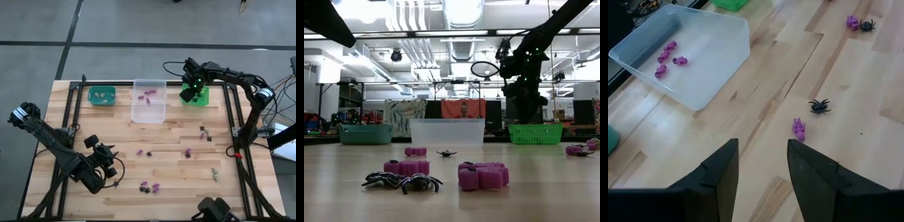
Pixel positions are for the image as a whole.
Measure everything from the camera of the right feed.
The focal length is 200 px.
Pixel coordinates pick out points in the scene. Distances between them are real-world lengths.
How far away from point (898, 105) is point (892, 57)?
0.307 feet

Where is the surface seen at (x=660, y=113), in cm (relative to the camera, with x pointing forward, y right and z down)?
(36.6, -18.0, 0.5)

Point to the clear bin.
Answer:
(722, 58)

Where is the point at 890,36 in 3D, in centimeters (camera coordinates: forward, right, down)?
(35.6, 23.2, -12.9)

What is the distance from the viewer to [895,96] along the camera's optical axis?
11.52 inches

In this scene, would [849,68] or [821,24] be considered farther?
[821,24]

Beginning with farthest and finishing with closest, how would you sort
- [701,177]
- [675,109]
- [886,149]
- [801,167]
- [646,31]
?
[646,31], [675,109], [886,149], [801,167], [701,177]

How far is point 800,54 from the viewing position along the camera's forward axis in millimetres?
376

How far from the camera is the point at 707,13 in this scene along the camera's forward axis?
40.3 cm

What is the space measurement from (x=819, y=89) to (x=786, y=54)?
101 mm

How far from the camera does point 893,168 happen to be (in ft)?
0.798

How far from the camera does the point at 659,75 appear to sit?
1.360 ft

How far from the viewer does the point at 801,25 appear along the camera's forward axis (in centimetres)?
42.3

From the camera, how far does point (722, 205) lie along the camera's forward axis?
0.211ft

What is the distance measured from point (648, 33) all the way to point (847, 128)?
0.463 metres

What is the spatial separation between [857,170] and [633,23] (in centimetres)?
300.0

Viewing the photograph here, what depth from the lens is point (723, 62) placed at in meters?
0.403

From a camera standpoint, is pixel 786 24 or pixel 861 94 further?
pixel 786 24
